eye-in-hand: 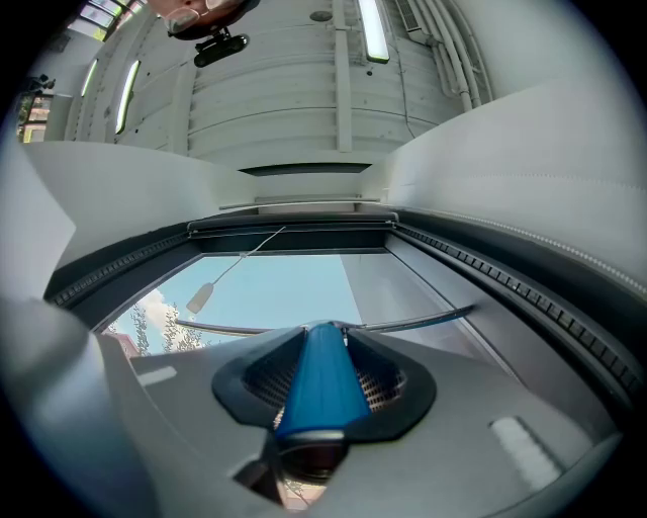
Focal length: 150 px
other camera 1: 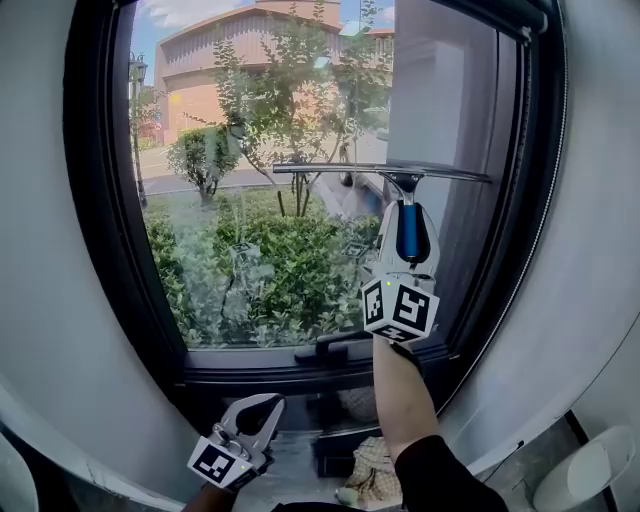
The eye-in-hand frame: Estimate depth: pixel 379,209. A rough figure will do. Roughly 62 cm.
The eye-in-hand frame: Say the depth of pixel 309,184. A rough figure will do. Roughly 106 cm.
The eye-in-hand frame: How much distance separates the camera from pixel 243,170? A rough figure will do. Roughly 110 cm.
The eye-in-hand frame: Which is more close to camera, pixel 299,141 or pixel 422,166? Pixel 422,166.
